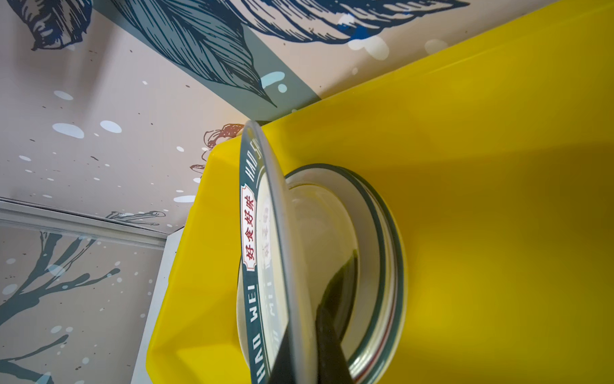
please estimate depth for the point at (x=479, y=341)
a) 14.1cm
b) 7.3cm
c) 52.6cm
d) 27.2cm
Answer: a
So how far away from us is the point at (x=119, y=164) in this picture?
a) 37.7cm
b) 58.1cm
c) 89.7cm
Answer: a
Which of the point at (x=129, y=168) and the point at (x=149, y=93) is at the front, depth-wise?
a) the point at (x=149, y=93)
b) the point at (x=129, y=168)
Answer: a
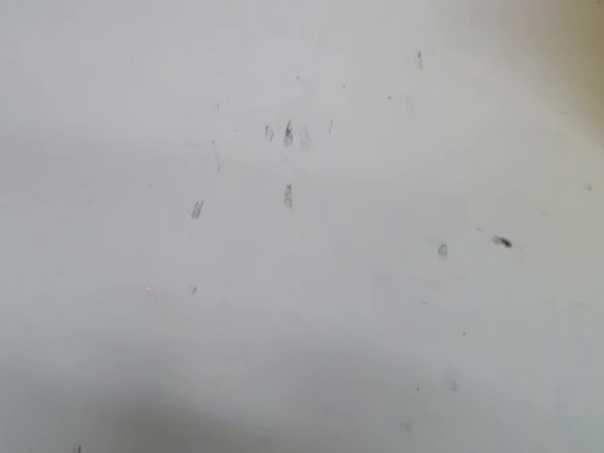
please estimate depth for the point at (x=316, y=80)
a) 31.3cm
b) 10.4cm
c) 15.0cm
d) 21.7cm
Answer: a
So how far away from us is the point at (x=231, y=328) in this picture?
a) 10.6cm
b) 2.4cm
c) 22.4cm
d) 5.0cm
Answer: c
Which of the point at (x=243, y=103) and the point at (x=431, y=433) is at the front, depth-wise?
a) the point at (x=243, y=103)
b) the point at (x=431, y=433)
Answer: b
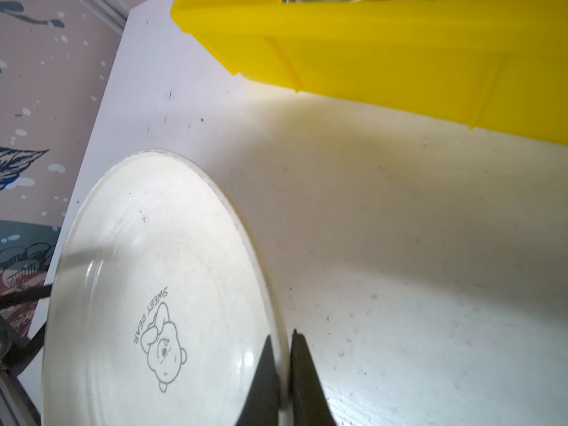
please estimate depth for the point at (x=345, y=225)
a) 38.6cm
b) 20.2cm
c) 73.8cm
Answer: b
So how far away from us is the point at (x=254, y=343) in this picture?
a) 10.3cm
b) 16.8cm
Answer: a
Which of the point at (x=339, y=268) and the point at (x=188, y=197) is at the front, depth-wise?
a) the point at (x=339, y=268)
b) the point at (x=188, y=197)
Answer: b
